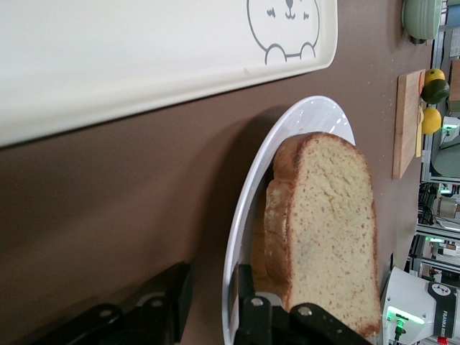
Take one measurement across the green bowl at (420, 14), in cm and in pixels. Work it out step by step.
True size ≈ 7.3 cm
Edge pixels: (402, 19), (440, 19)
Apparent size = 440 - 402 = 38 px
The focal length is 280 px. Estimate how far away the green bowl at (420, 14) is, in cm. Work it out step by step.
Depth = focal length × true size / apparent size = 280 × 7.3 / 38 = 53.8 cm
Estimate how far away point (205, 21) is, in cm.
14.8
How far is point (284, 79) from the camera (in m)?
0.221
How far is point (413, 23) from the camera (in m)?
0.553
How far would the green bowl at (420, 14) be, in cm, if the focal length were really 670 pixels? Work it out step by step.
Depth = focal length × true size / apparent size = 670 × 7.3 / 38 = 128.7 cm
